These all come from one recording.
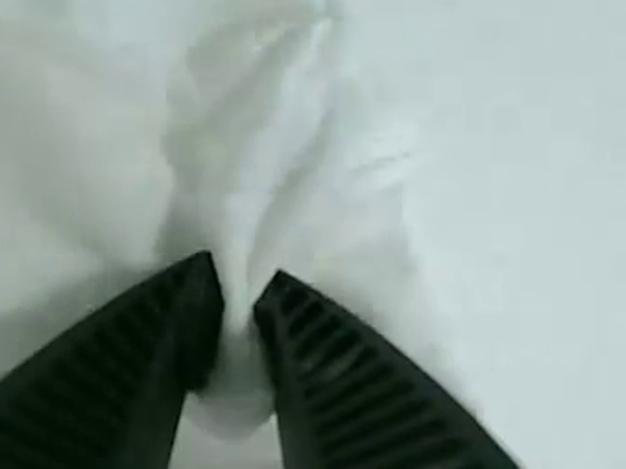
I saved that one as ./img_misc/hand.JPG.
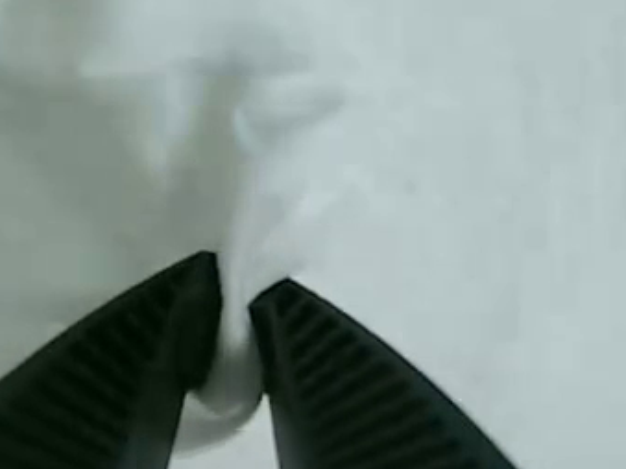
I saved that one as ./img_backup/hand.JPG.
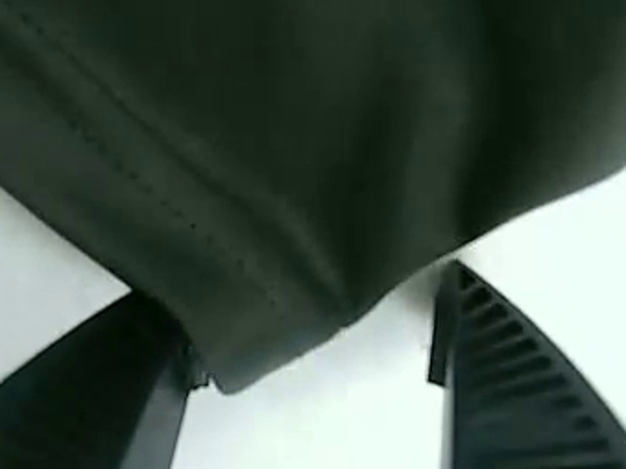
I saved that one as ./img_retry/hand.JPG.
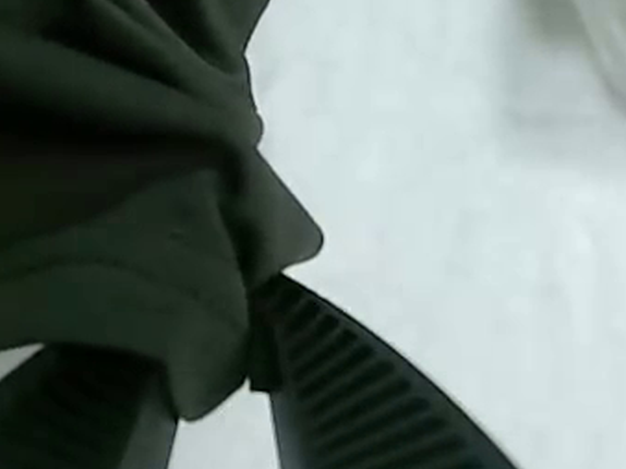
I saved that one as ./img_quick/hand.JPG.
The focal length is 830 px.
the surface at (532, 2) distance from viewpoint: 15.0 centimetres
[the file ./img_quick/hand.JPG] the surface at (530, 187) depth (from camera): 15.4 centimetres
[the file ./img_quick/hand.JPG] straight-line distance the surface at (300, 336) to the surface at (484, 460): 3.4 centimetres
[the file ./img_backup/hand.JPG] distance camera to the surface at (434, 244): 22.8 centimetres
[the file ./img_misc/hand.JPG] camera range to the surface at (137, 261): 14.1 centimetres
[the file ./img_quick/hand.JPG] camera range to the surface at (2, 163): 12.7 centimetres
